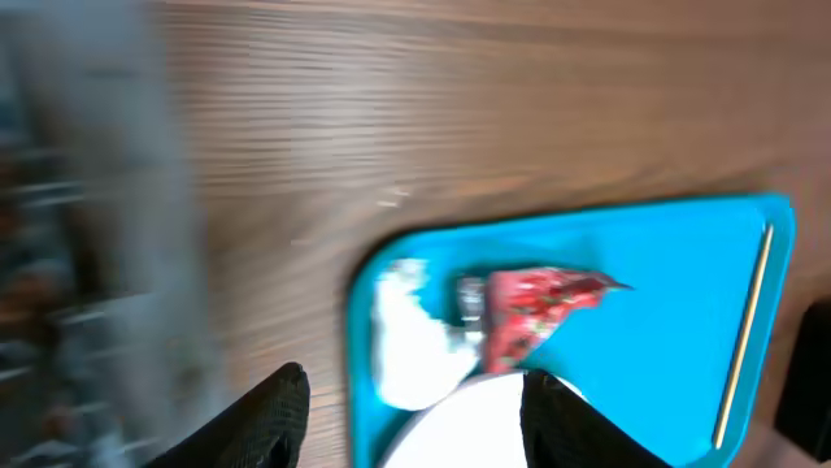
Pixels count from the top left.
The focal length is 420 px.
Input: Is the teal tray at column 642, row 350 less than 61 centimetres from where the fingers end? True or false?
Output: true
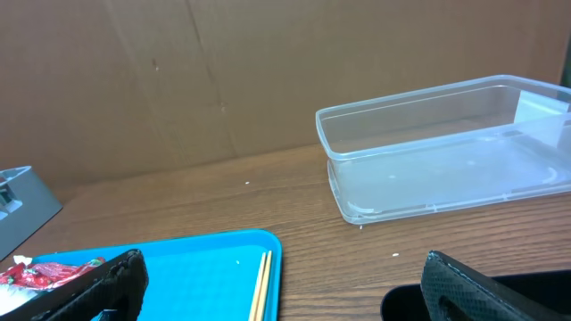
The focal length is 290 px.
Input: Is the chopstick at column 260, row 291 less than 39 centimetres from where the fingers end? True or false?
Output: true
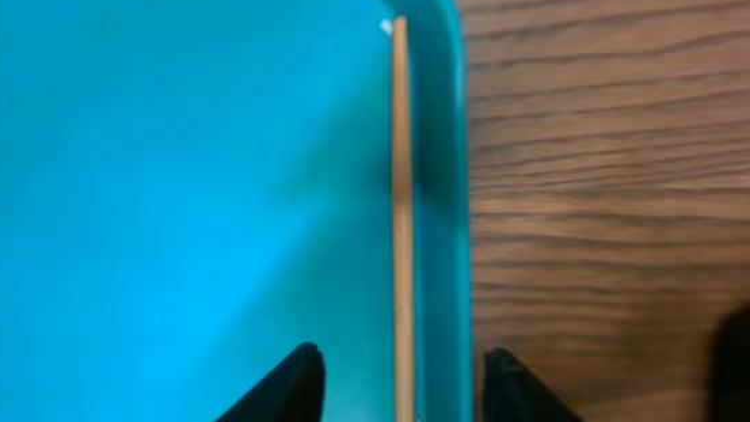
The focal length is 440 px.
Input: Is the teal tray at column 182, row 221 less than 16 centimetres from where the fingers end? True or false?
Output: true
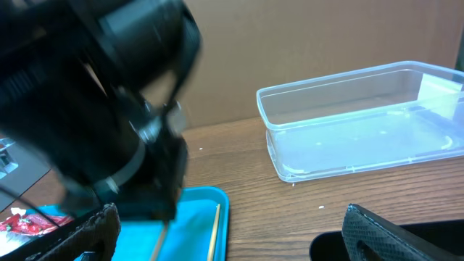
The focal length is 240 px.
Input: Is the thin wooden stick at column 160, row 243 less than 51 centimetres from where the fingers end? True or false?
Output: true
